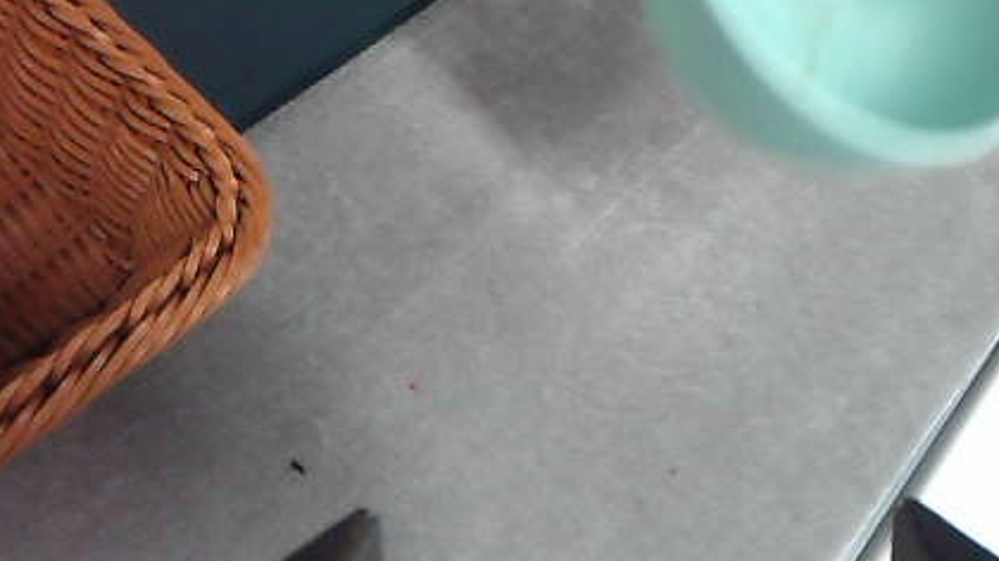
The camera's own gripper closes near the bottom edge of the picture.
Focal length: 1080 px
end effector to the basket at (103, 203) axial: 0.210m
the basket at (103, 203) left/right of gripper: left
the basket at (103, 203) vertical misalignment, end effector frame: 0.023m down
